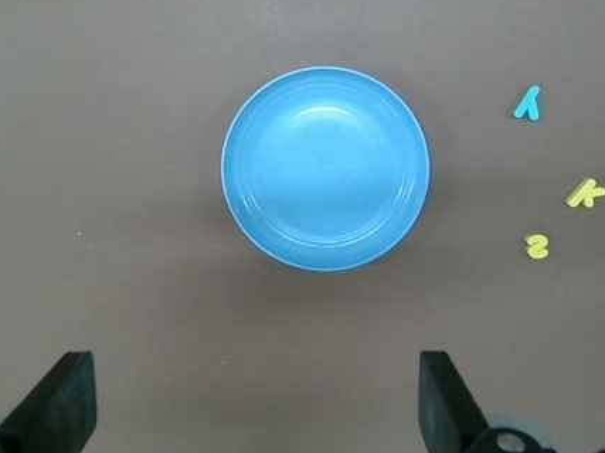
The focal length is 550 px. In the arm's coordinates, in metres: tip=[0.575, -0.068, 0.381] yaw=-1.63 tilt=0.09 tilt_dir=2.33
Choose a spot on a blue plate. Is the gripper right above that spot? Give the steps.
Blue plate: pixel (325, 170)
Where the gripper would land: (307, 159)
Error right in the image ≈ 0.018 m
Error up in the image ≈ -0.012 m
Image right, in the arm's axes = (cos(yaw), sin(yaw)) = (cos(-1.63), sin(-1.63)) = (-0.059, -0.998)
Image up, in the arm's axes = (-sin(yaw), cos(yaw)) = (0.998, -0.059)
Move = error right * image right + error up * image up = 0.018 * (-0.059, -0.998) + (-0.012) * (0.998, -0.059) = (-0.013, -0.017) m
New position = tip + move = (0.575, -0.068) + (-0.013, -0.017) = (0.562, -0.085) m
Distance to move = sqrt((-0.013)^2 + (-0.017)^2) = 0.021 m
Lined up (within 0.02 m)? 0.021 >= 0.02, so no
